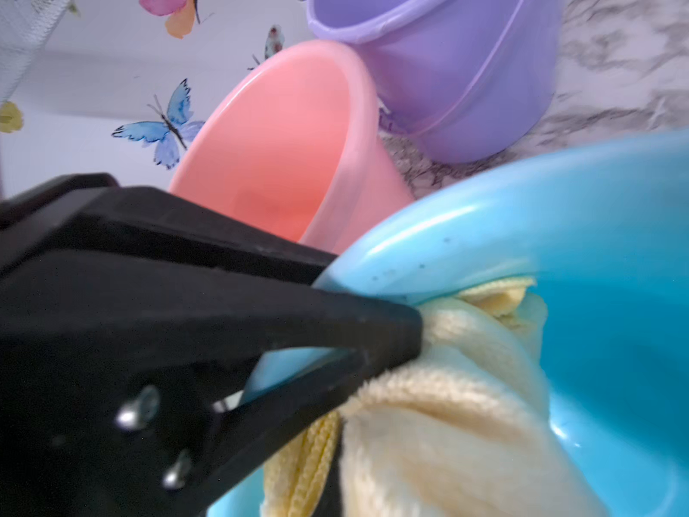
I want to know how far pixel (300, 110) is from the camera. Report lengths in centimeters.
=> about 24.3 centimeters
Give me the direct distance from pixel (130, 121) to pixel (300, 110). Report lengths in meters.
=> about 0.410 meters
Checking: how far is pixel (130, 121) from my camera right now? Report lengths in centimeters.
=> about 49.3 centimeters
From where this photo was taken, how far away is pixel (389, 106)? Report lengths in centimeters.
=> about 25.9 centimeters
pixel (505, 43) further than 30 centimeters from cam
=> no
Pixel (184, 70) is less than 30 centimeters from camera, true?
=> no
